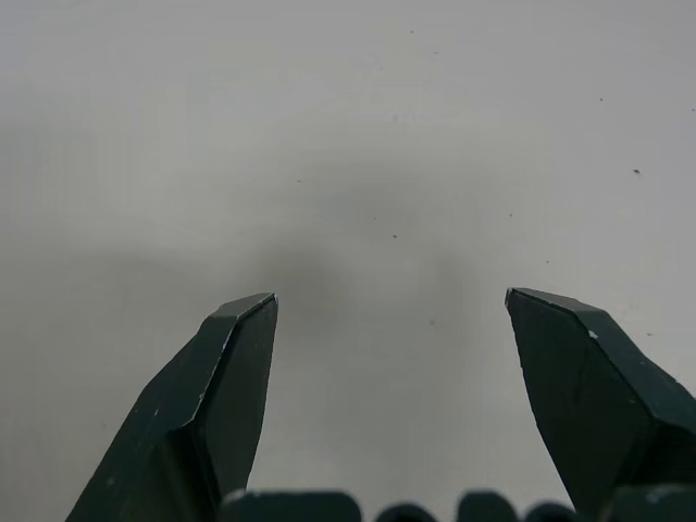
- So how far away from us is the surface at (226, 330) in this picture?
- 75 millimetres
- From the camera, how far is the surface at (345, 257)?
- 166 millimetres
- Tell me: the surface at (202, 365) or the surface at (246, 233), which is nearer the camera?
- the surface at (202, 365)
